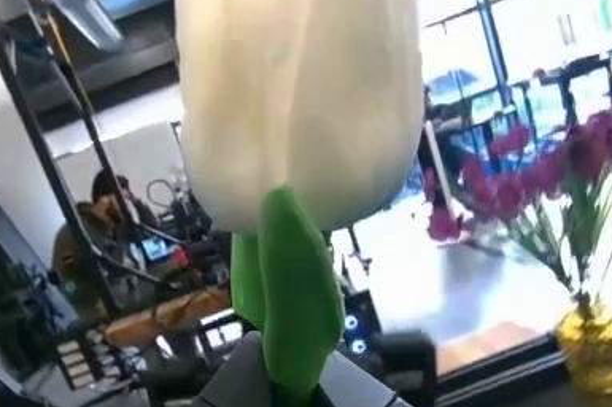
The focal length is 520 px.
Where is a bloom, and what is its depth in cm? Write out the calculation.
Position in the image: (301, 81)
Edges: (184, 111), (421, 102)
Span in the image = sqrt((421 - 184)^2 + (111 - 102)^2) = 237 px
Physical span ≈ 4.0 cm
Distance = focal length * physical span / span in the image = 520 * 4.0 / 237 = 8.8 cm
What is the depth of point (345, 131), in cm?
8.5
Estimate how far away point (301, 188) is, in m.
0.086
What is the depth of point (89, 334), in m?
1.798
